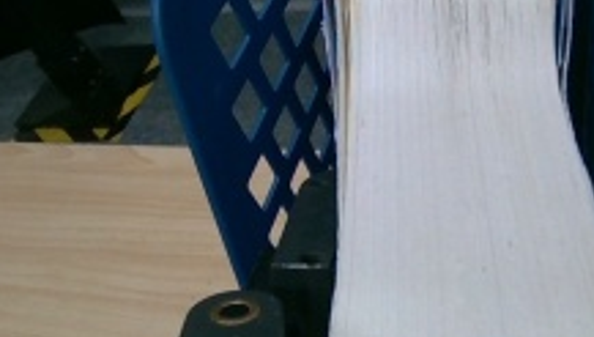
(1) camera to the surface at <88, 121> longer than camera to the blue perforated file box at <225, 94>? Format: JSON
Solution: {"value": true}
(2) How far does the surface at <75, 215> lie from the point of view of this shot, in meters? Format: JSON
Solution: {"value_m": 0.498}
(3) So how far is the blue perforated file box at <225, 94> from the surface at <75, 215>, in meters? Format: JSON
Solution: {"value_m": 0.391}
(4) Say the depth of the surface at <138, 302>. Answer in meters. Format: JSON
Solution: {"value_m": 0.423}
